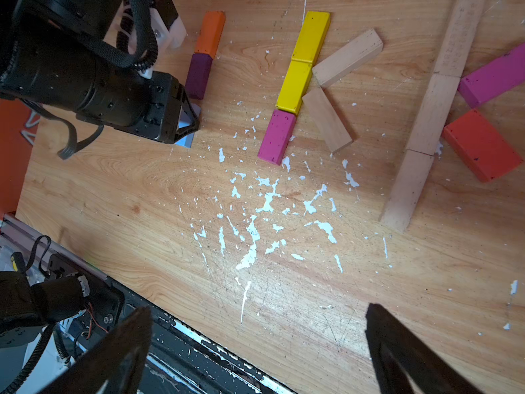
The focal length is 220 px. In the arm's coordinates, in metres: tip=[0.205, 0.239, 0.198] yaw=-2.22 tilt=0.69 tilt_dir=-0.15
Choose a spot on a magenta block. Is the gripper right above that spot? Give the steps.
Magenta block: pixel (472, 87)
Going straight down, the gripper lands at: (319, 257)
Gap right in the image ≈ 0.150 m
Gap up in the image ≈ 0.158 m
Image right, in the arm's axes = (cos(yaw), sin(yaw)) = (cos(-2.22), sin(-2.22)) = (-0.605, -0.797)
Image up, in the arm's axes = (-sin(yaw), cos(yaw)) = (0.797, -0.605)
Move = gap right * image right + gap up * image up = 0.150 * (-0.605, -0.797) + 0.158 * (0.797, -0.605) = (0.035, -0.215) m
Goal = tip + move = (0.205, 0.239) + (0.035, -0.215) = (0.240, 0.024) m
Length of the move = sqrt(0.035^2 + (-0.215)^2) = 0.218 m
Lined up (within 0.02 m)? 0.218 >= 0.02, so no
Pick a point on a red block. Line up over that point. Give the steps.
Red block: pixel (477, 142)
Going straight down, the gripper lands at: (319, 257)
Gap right in the image ≈ 0.149 m
Gap up in the image ≈ 0.108 m
Image right, in the arm's axes = (cos(yaw), sin(yaw)) = (cos(-2.22), sin(-2.22)) = (-0.605, -0.797)
Image up, in the arm's axes = (-sin(yaw), cos(yaw)) = (0.797, -0.605)
Move = gap right * image right + gap up * image up = 0.149 * (-0.605, -0.797) + 0.108 * (0.797, -0.605) = (-0.004, -0.184) m
Goal = tip + move = (0.205, 0.239) + (-0.004, -0.184) = (0.201, 0.055) m
Length of the move = sqrt((-0.004)^2 + (-0.184)^2) = 0.184 m
Lined up before moving (within 0.02 m)? 0.184 >= 0.02, so no
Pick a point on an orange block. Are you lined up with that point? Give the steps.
Orange block: pixel (213, 20)
Going straight down, the gripper lands at: (319, 257)
Gap right in the image ≈ -0.143 m
Gap up in the image ≈ 0.317 m
Image right, in the arm's axes = (cos(yaw), sin(yaw)) = (cos(-2.22), sin(-2.22)) = (-0.605, -0.797)
Image up, in the arm's axes = (-sin(yaw), cos(yaw)) = (0.797, -0.605)
Move = gap right * image right + gap up * image up = -0.143 * (-0.605, -0.797) + 0.317 * (0.797, -0.605) = (0.339, -0.078) m
Goal = tip + move = (0.205, 0.239) + (0.339, -0.078) = (0.544, 0.161) m
Length of the move = sqrt(0.339^2 + (-0.078)^2) = 0.348 m
Lined up (within 0.02 m)? 0.348 >= 0.02, so no
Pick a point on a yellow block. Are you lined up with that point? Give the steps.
Yellow block: pixel (316, 20)
Going straight down, the gripper lands at: (319, 257)
Gap right in the image ≈ 0.006 m
Gap up in the image ≈ 0.270 m
Image right, in the arm's axes = (cos(yaw), sin(yaw)) = (cos(-2.22), sin(-2.22)) = (-0.605, -0.797)
Image up, in the arm's axes = (-sin(yaw), cos(yaw)) = (0.797, -0.605)
Move = gap right * image right + gap up * image up = 0.006 * (-0.605, -0.797) + 0.270 * (0.797, -0.605) = (0.212, -0.168) m
Goal = tip + move = (0.205, 0.239) + (0.212, -0.168) = (0.417, 0.071) m
Length of the move = sqrt(0.212^2 + (-0.168)^2) = 0.270 m
Lined up (within 0.02 m)? 0.270 >= 0.02, so no
